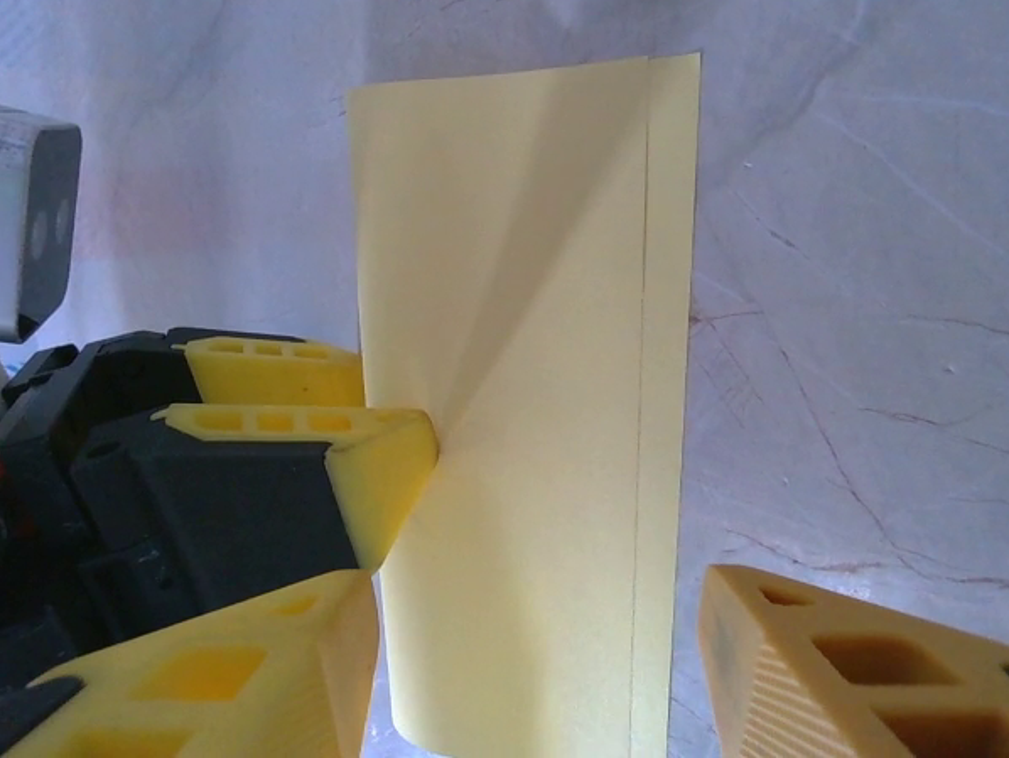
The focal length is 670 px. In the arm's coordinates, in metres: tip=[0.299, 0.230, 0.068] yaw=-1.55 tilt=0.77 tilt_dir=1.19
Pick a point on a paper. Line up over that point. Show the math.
Paper: pixel (527, 200)
Where the gripper would land: (723, 486)
Offset right in the picture ~ -0.050 m
Offset up in the picture ~ 0.058 m
Picture right, in the arm's axes = (cos(yaw), sin(yaw)) = (cos(-1.55), sin(-1.55)) = (0.021, -1.000)
Picture up, in the arm's axes = (-sin(yaw), cos(yaw)) = (1.000, 0.021)
Move = offset right * picture right + offset up * picture up = -0.050 * (0.021, -1.000) + 0.058 * (1.000, 0.021) = (0.057, 0.051) m
Target = tip + move = (0.299, 0.230) + (0.057, 0.051) = (0.356, 0.281) m
Distance to move = sqrt(0.057**2 + 0.051**2) = 0.076 m
Lined up already (within 0.02 m)? 0.076 >= 0.02, so no
